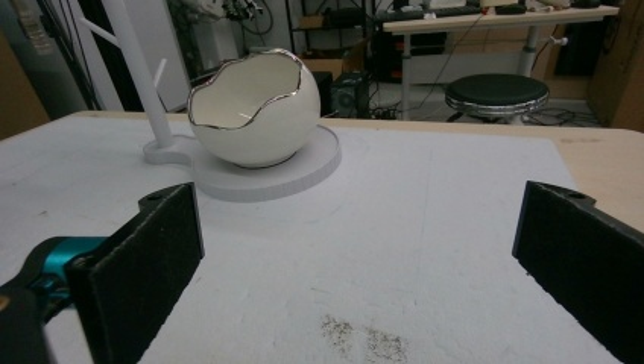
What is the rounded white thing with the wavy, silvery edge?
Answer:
A bowl
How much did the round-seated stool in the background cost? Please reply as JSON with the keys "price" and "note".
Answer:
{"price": null, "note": "The photo doesn't show what the stool cost, so I can't tell."}
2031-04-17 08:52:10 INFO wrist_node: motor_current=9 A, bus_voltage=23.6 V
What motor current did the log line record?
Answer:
The log line recorded a motor current of 9 A.
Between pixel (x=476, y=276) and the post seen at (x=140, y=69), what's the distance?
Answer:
Roughly 38.9 centimeters.
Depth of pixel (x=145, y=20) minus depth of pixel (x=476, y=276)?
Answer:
Roughly 188.7 centimeters.
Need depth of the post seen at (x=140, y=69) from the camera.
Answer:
Roughly 36.8 centimeters.
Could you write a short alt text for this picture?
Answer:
A white bowl with a wavy rim rests on a round grey base on a table, seen between two dark gripper jaws in a cluttered workroom.
